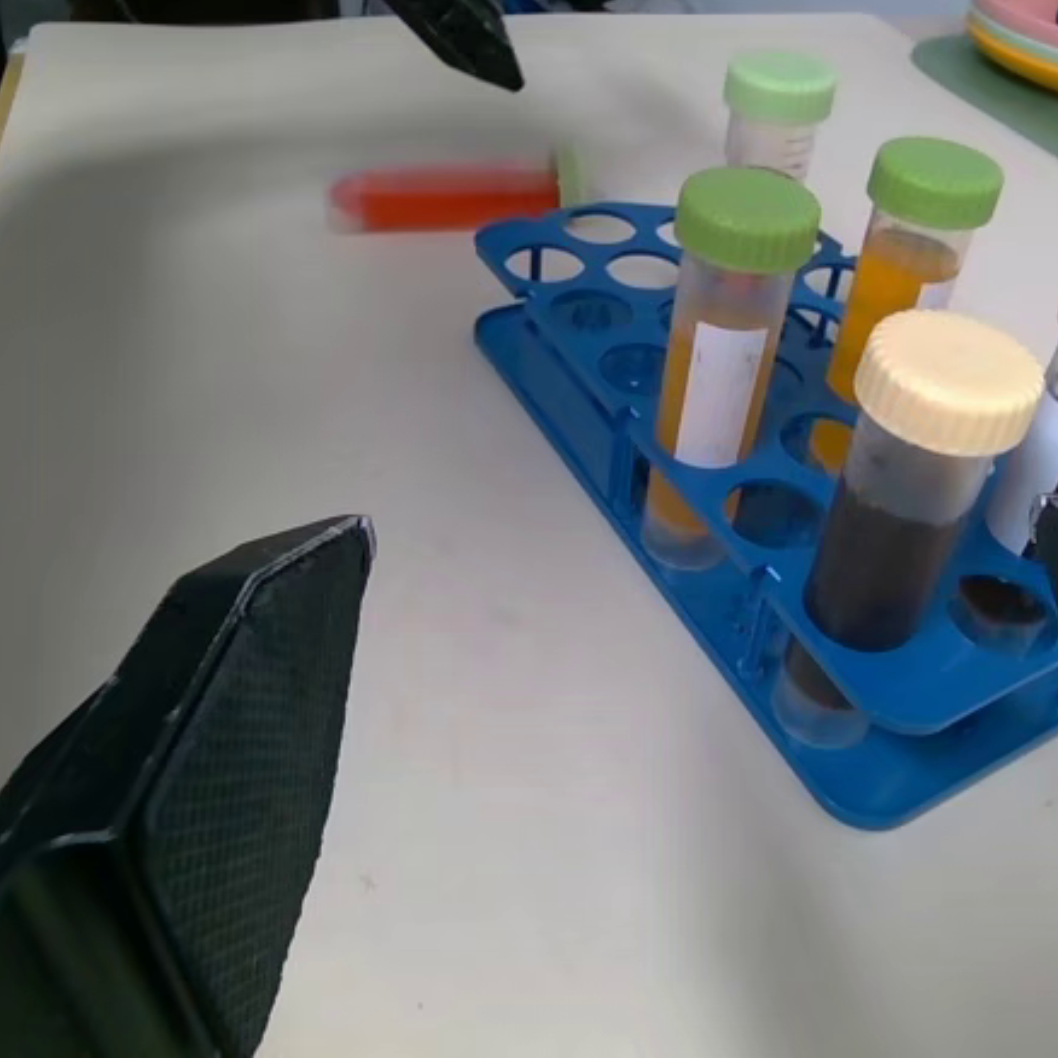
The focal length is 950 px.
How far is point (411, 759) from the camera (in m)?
0.23
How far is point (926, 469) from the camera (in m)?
0.18
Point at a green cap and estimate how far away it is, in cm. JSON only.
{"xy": [745, 218], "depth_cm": 21.9}
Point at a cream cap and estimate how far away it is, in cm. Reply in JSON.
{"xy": [945, 380], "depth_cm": 17.6}
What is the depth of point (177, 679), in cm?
6.5
